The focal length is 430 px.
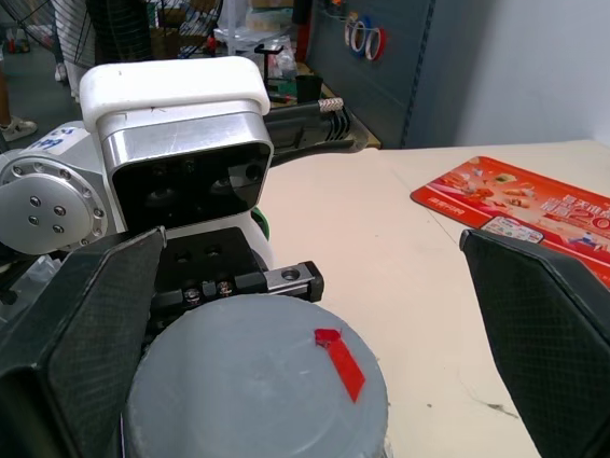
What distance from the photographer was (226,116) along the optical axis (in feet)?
0.365

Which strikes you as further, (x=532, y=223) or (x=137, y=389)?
(x=532, y=223)

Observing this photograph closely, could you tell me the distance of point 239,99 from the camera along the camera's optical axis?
0.116 m

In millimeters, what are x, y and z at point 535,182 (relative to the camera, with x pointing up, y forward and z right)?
(68, 636, 336)

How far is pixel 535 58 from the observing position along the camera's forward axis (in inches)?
36.08

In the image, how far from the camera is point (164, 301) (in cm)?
12.8

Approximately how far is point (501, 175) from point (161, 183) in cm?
63.9

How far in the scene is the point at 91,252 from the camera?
7.1 cm

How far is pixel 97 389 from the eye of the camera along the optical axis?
0.207 ft

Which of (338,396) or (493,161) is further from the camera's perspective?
(493,161)

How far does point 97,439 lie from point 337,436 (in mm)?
39

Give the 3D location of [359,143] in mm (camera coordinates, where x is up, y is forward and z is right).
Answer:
(31, 156, 20)

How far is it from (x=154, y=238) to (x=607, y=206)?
66.5cm

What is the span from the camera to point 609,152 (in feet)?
2.488

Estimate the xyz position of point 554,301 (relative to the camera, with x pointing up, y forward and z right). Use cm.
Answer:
(-1.2, 7.0, 4.0)

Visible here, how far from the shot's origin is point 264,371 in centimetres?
8.2

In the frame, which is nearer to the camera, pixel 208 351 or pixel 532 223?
pixel 208 351

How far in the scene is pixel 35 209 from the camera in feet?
0.675

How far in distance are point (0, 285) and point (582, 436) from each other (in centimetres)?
31.5

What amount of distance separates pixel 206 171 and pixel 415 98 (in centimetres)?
100.8

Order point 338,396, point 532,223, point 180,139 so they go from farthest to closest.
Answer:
point 532,223 → point 180,139 → point 338,396

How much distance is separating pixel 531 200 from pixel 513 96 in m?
0.499

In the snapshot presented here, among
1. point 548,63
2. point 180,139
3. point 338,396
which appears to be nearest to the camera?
point 338,396
